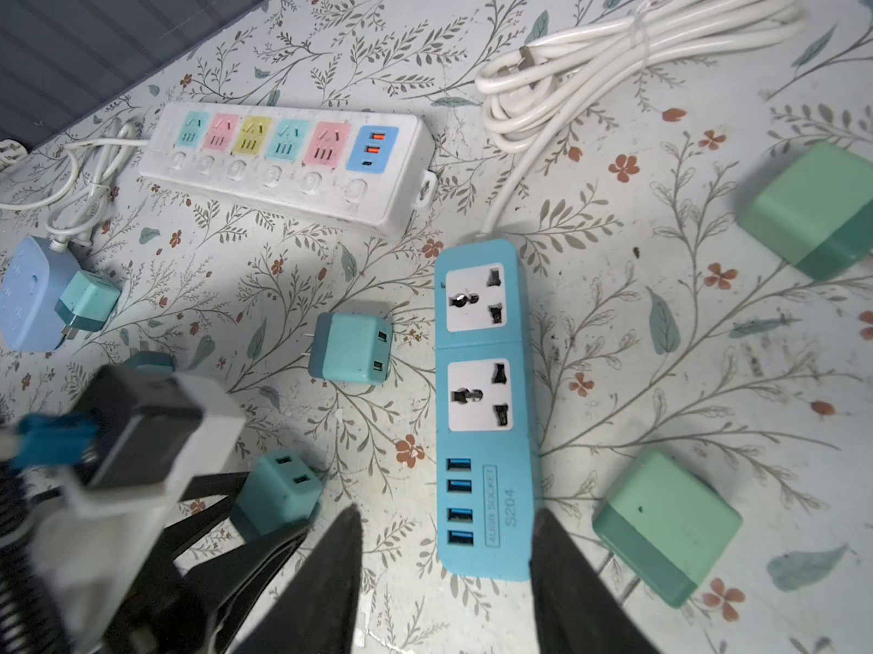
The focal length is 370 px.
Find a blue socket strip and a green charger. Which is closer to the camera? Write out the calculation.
Blue socket strip: pixel (480, 407), depth ≈ 18.9 cm
Green charger: pixel (831, 209), depth ≈ 15.7 cm
Depths: 15.7 < 18.9
Closer to the camera: green charger
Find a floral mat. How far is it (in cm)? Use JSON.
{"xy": [736, 368], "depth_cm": 17.8}
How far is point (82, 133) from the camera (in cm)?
48.4
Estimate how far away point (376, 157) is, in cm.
25.3
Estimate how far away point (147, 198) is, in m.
0.40
